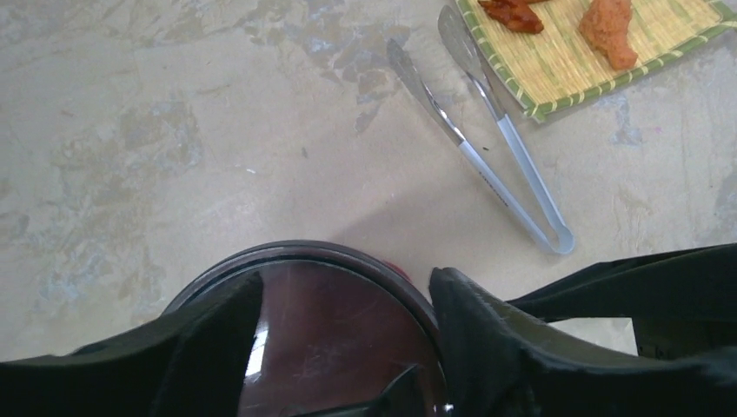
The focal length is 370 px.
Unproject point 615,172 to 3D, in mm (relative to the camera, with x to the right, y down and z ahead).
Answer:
(223, -36, 342)

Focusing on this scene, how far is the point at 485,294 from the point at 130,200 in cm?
35.6

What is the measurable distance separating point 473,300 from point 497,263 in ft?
0.803

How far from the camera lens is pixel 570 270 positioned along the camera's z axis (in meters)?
0.333

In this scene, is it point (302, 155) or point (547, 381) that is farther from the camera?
point (302, 155)

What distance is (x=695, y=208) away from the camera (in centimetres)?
33.6

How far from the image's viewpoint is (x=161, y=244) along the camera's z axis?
1.127 feet

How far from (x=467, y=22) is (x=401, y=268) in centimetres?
23.8

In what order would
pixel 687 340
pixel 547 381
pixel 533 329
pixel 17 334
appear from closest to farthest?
pixel 547 381 < pixel 533 329 < pixel 687 340 < pixel 17 334

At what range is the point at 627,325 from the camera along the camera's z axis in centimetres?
32.5

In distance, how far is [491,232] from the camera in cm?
33.8

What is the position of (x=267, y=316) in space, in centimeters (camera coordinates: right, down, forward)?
(-4.4, 4.3, 15.4)

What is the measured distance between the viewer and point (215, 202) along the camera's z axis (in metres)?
0.347

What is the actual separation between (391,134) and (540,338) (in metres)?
0.290

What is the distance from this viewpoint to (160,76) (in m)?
0.363

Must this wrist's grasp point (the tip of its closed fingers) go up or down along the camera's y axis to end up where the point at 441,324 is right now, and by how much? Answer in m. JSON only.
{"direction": "down", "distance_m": 0.018}

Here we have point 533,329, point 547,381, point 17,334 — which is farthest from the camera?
point 17,334

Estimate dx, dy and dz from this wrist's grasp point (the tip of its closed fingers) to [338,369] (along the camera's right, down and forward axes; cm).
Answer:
(-0.6, 3.9, 0.1)

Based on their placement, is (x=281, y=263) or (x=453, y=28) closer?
(x=281, y=263)

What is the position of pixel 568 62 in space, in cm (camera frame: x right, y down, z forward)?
(18.2, -14.0, 34.7)

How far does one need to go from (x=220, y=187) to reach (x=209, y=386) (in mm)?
281

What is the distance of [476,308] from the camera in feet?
0.327

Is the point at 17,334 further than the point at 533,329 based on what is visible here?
Yes

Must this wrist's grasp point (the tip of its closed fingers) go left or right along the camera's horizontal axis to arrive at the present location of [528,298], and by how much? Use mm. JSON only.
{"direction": "right", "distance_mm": 76}

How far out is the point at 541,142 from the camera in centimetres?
34.7

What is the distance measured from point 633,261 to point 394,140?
24.2cm

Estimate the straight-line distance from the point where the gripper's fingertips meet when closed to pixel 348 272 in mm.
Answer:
7
